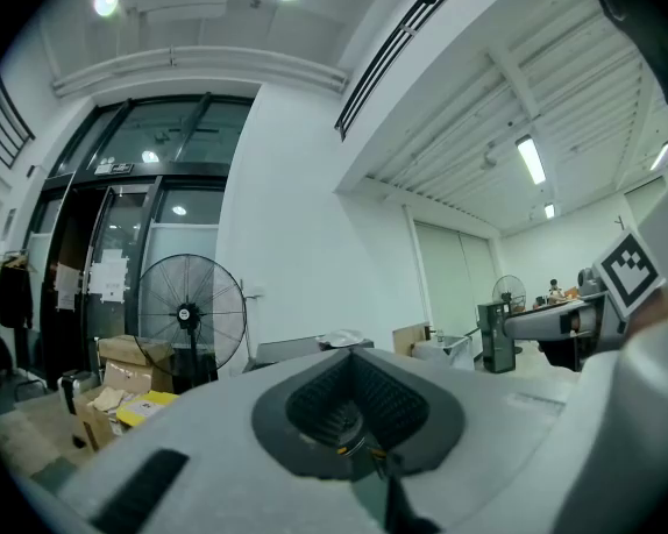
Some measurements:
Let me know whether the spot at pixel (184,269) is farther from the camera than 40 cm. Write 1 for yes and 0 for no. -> 1
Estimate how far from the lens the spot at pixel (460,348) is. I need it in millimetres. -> Around 1426 mm.
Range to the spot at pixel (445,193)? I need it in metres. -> Roughly 2.442 m.
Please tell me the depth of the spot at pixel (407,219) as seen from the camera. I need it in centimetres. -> Around 235.1 cm.
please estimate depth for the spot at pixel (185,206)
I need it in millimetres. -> I'd say 1616 mm.
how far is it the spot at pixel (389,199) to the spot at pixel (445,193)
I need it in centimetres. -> Looks like 109.4 cm.
